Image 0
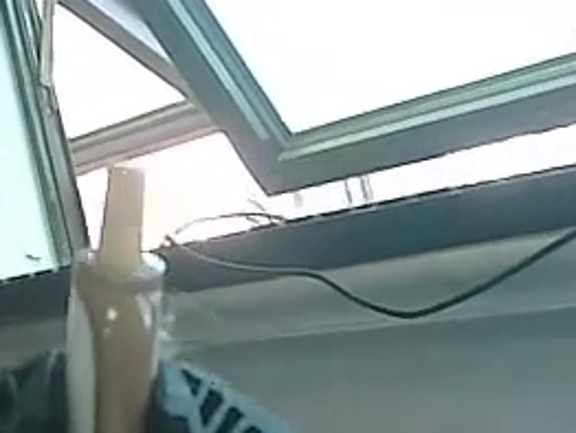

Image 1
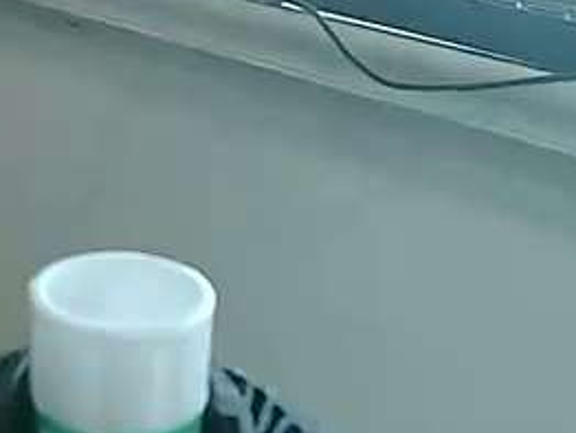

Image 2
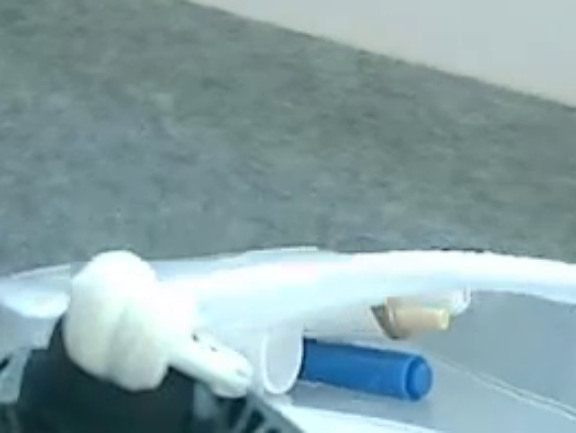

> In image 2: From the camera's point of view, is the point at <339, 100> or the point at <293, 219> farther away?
point at <339, 100>
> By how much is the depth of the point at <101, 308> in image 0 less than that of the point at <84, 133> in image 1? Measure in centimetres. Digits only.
45.9
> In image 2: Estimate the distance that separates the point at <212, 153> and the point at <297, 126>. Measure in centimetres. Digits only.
4.9
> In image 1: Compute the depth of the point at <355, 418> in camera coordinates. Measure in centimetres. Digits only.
50.1
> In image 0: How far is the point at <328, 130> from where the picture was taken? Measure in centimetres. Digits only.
92.0
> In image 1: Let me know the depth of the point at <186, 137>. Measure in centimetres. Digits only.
53.7
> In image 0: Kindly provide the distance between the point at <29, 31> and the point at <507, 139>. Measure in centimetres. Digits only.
39.3
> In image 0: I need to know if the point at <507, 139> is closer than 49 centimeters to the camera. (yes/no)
No
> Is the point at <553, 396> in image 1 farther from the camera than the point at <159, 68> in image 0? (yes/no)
No
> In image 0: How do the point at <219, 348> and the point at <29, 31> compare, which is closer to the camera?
point at <219, 348>
